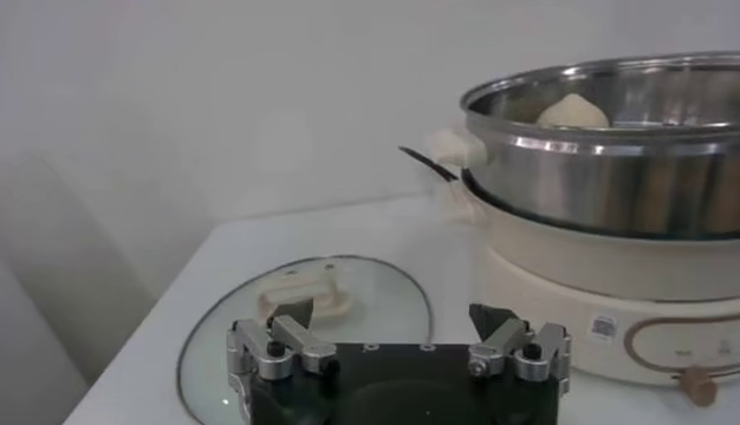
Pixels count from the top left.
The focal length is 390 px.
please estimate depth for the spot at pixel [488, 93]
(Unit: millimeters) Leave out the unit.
424

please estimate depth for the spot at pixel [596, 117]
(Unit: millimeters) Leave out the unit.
394

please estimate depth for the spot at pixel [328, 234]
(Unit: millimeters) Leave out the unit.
627

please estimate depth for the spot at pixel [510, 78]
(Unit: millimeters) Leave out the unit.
442

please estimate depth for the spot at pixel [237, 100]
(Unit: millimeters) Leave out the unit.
635

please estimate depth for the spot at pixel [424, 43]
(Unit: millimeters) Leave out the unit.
591

